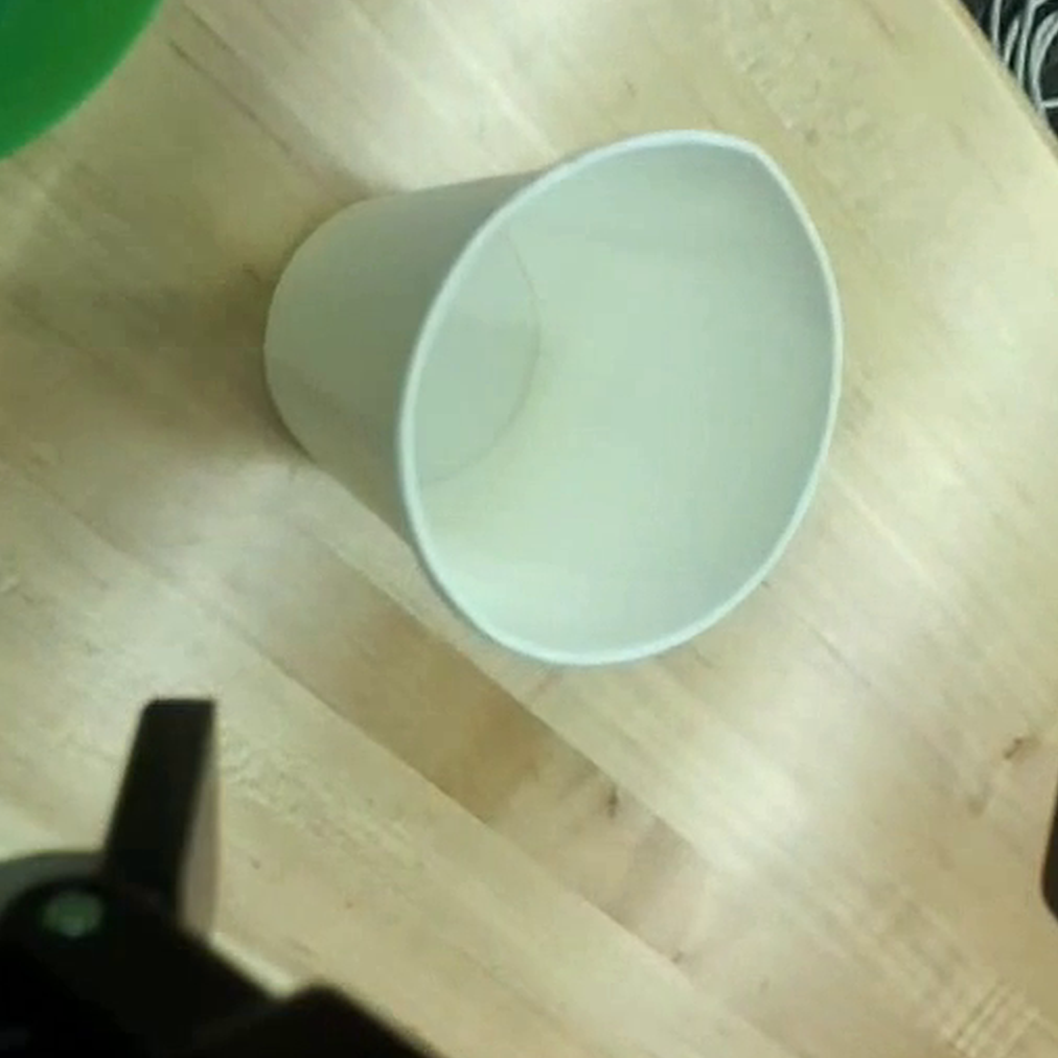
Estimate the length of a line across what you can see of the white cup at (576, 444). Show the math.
Actual span ≈ 7.7 cm
Endpoints: (514, 176), (627, 660)
Apparent span = √((627 - 514)² + (660 - 176)²) = 497 px
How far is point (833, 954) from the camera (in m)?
0.41
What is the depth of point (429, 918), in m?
0.35
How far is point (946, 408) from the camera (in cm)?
37.2
